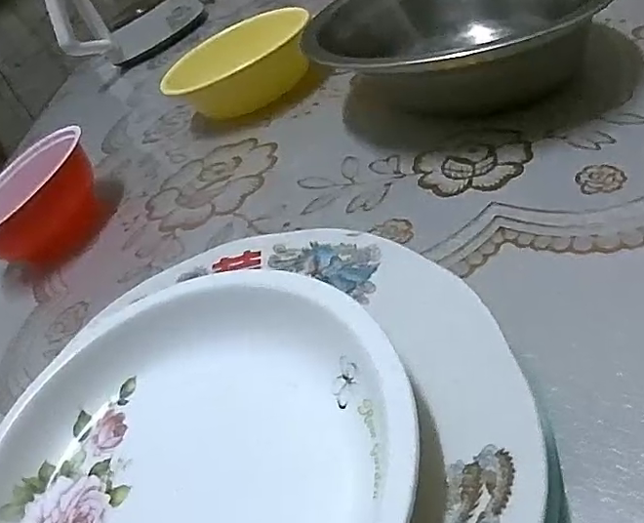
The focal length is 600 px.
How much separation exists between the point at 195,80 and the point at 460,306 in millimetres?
352

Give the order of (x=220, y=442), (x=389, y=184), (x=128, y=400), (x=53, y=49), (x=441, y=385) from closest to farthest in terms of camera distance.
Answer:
(x=441, y=385) < (x=220, y=442) < (x=128, y=400) < (x=389, y=184) < (x=53, y=49)

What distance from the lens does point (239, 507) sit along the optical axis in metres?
0.151

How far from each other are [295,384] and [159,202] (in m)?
0.237

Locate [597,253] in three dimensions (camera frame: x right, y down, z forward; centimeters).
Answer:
(10.0, -0.8, 20.4)

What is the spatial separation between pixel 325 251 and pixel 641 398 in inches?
4.35

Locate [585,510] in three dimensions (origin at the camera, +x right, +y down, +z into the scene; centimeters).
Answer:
(7.3, 6.4, 14.1)

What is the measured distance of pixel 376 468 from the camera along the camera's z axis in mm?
136

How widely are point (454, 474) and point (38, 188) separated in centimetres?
31.9

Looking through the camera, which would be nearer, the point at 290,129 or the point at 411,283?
the point at 411,283

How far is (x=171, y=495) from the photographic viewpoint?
16.4 centimetres

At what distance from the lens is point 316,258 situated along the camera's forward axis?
20.0 centimetres

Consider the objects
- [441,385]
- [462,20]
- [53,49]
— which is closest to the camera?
[441,385]

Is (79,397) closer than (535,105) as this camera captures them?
Yes

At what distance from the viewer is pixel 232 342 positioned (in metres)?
0.186

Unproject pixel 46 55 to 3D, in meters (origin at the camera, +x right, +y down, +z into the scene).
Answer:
(-0.984, -0.824, 1.980)

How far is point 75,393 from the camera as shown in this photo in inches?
7.69

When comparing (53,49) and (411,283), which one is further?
(53,49)

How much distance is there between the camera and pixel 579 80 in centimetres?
29.2

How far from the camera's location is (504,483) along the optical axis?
4.62 inches

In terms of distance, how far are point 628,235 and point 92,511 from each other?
0.212 meters

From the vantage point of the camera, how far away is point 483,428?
0.426ft

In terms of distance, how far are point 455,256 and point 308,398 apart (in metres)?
0.095
